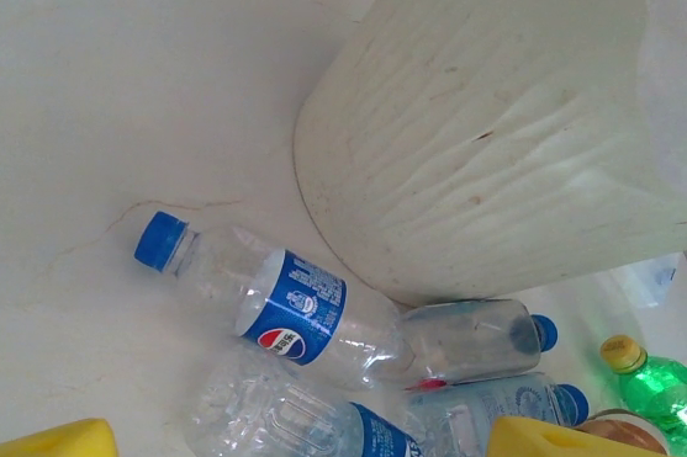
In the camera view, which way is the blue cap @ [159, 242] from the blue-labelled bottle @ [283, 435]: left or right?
Left.
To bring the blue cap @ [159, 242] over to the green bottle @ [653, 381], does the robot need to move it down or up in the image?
Down.
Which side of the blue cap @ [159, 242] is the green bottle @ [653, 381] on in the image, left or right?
Right.
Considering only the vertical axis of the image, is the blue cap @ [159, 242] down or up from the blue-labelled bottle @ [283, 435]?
Up.
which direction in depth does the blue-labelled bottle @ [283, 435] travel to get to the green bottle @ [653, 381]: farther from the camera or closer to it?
Farther.
